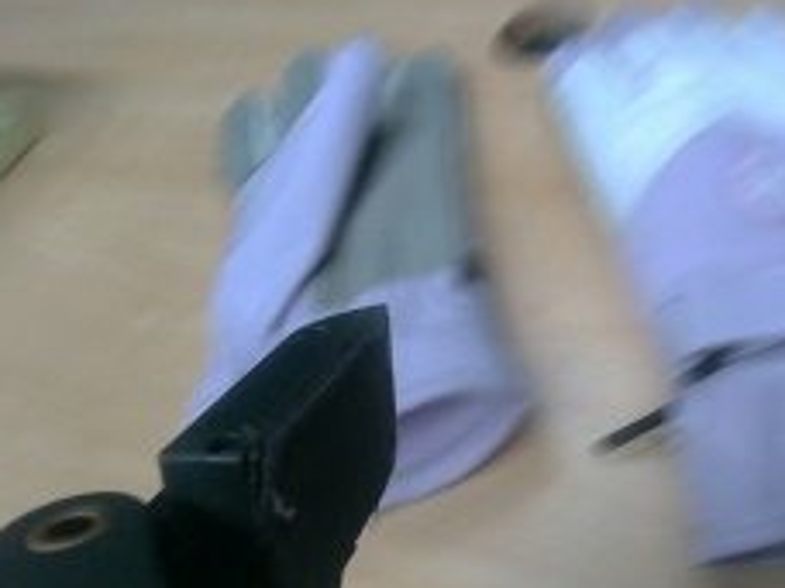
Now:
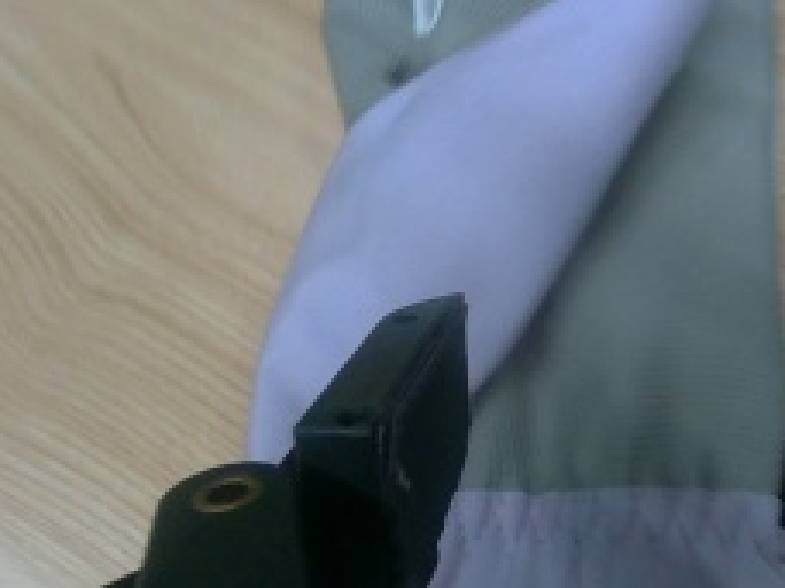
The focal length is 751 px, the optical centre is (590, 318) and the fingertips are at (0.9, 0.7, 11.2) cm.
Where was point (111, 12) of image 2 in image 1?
[127, 212]
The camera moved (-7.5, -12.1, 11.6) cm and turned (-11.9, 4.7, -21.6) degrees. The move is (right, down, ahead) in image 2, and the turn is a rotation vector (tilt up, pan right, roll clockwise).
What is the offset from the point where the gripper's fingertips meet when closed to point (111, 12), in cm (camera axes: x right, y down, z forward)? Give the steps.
In image 1: (127, 212)
Lens distortion: small
Without the rotation = (127, 212) rotated by (11.9, -4.7, 21.6) degrees = (111, -166)
Parallax in y = -166 − 12 = -178 px
Pixels from centre = -166 − 318 = -484 px
Depth = (focal length × move down − pixels from centre × move ahead) / parallax = (751 × (-12.1) − (-484) × 11.6) / (-178) = (-9087.1 − (-5614.4)) / (-178) = -3472.7 / (-178) = 19.5 cm
Right of the camera = (x − centre x) × depth / focal length = (111 − 590) × 19.5 / 751 = -12.4 cm
Down from the camera = (y − centre y) × depth / focal length = (12 − 318) × 19.5 / 751 = -7.9 cm
Offset = (right, down, depth) − fingertips = (-12.4, -7.9, 19.5) − (0.9, 0.7, 11.2) = (-13.3, -8.6, 8.3) cm
Is that point where the fingertips would close? no
